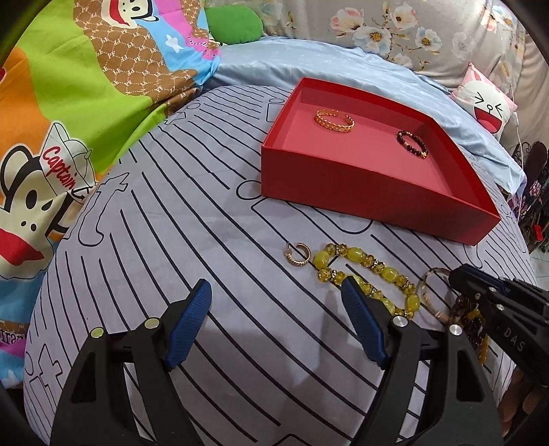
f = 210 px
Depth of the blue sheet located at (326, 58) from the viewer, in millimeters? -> 539 millimeters
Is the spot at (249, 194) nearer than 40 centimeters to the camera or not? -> yes
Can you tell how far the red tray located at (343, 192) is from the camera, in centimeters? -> 15.0 centimeters
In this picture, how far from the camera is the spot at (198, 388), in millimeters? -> 89 millimeters
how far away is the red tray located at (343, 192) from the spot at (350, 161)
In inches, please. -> 3.4 inches
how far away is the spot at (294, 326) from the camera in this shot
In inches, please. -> 4.6 inches
